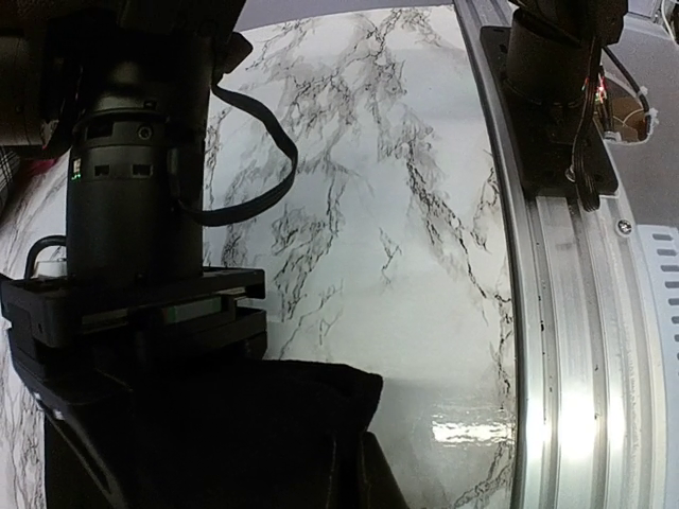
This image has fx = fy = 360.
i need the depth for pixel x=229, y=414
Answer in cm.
13.3
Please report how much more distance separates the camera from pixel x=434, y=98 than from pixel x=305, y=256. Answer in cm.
3.8
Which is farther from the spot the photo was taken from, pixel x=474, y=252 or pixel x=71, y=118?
pixel x=474, y=252
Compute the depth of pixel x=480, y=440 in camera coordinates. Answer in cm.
14.5
